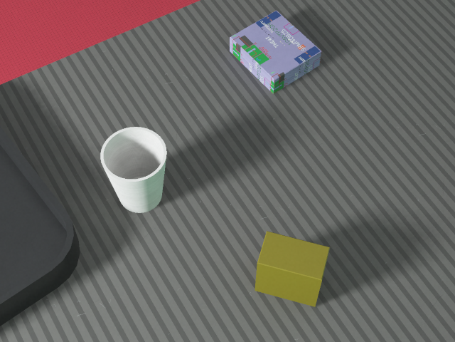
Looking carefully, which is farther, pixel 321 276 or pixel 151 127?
pixel 151 127

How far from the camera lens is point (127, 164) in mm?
848

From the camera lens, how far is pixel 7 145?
84.8 cm

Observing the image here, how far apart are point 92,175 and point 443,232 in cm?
39.9

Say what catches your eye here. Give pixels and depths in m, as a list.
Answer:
- box [291,268]: 0.739 m

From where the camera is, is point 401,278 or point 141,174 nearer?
point 401,278

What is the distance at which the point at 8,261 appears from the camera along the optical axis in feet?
2.665

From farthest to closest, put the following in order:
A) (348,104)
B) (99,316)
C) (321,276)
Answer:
(348,104) > (99,316) > (321,276)

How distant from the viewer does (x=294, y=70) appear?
93.1 cm

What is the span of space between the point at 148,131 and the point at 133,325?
20.2cm

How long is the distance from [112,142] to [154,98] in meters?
0.144

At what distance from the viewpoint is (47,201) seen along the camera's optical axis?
0.827 metres

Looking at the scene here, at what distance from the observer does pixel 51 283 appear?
0.785 meters

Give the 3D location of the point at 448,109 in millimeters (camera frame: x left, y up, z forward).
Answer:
(-270, 75, 928)

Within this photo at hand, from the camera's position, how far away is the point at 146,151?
32.84 inches

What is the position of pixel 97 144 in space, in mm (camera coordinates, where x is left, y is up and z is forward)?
(154, 31, 898)

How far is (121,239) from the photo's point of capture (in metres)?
0.831

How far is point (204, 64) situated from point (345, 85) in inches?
7.08
